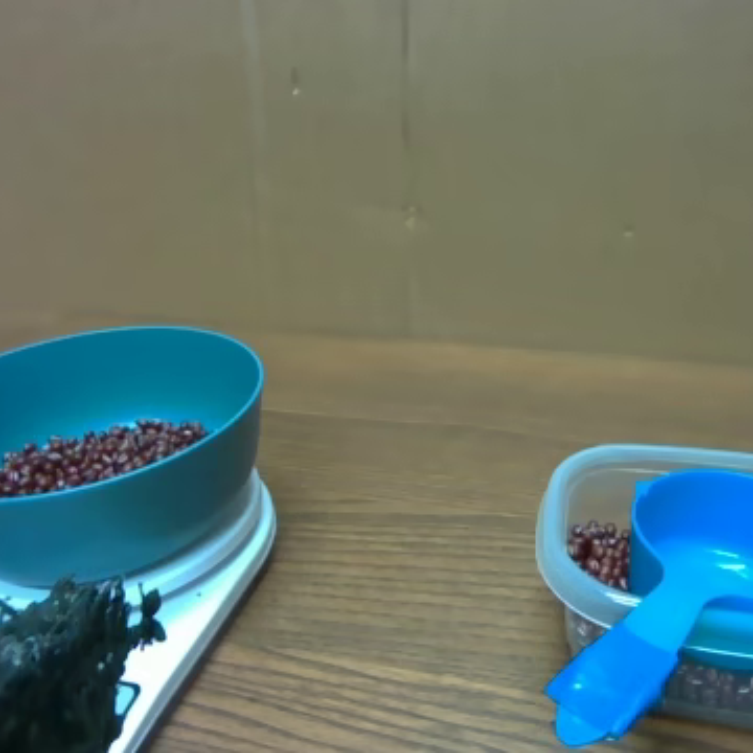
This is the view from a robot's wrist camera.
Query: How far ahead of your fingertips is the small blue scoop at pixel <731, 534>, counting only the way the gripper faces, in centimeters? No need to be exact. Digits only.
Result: 19
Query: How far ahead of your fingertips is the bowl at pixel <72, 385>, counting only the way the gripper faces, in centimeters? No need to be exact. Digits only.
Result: 28
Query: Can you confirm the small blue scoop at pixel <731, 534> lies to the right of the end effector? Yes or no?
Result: yes
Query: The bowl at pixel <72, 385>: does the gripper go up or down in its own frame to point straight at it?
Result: down
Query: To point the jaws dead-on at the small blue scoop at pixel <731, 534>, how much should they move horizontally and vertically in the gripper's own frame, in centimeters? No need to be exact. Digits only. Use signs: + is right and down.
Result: [13, 13]
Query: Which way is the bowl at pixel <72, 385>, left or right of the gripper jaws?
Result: left
